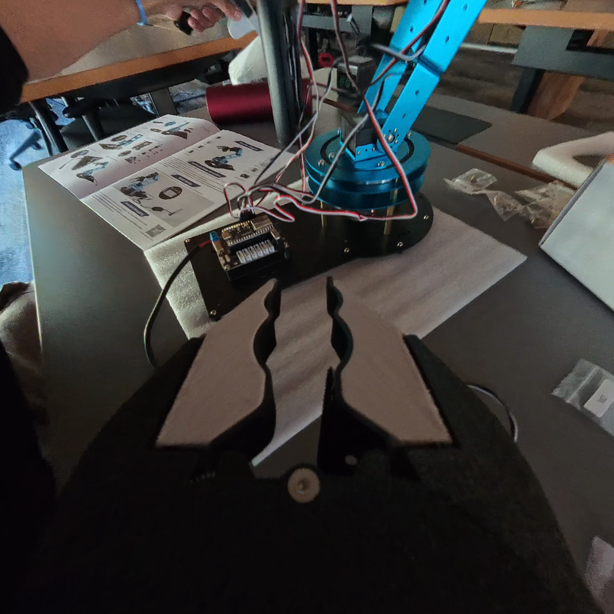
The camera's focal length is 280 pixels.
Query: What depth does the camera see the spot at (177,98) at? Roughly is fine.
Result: Estimated at 3.10 m.
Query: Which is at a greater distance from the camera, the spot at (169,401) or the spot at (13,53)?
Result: the spot at (13,53)
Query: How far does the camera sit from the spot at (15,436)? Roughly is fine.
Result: Somewhere near 0.21 m.
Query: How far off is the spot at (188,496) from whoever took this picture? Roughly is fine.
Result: It's about 0.05 m away.
